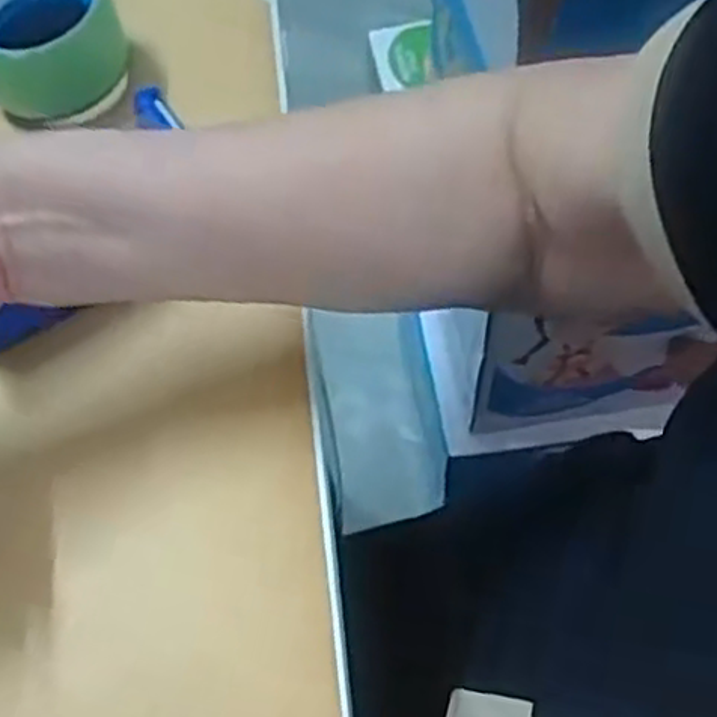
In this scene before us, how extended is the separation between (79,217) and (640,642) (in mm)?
276

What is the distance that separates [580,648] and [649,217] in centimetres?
18.4

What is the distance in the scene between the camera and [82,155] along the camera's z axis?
0.381m

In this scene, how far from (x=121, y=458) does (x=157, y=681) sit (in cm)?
11.2

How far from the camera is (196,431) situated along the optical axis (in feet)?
1.470

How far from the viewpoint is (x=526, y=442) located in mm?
912

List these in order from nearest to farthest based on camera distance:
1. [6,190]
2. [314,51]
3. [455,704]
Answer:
1. [6,190]
2. [455,704]
3. [314,51]

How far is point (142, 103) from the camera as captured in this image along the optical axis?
0.482m

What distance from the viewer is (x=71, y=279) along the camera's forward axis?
0.388 meters

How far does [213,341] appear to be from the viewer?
0.465 m

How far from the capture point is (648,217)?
0.326 meters

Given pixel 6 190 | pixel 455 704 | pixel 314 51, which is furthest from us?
pixel 314 51

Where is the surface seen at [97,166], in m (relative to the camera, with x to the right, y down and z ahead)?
(-0.107, -0.077, 0.382)

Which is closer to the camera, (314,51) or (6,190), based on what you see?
(6,190)

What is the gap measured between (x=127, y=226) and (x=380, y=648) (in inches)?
9.84

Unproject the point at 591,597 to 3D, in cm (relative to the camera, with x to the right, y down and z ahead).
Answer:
(10.0, 10.4, 40.8)

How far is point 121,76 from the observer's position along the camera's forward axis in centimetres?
58.2

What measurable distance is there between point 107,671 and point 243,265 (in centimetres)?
18.9

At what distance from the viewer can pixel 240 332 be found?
465mm

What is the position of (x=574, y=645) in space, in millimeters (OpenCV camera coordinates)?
(93, 126, 407)

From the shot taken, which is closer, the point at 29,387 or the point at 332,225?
the point at 332,225

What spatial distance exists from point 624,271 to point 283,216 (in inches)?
5.28
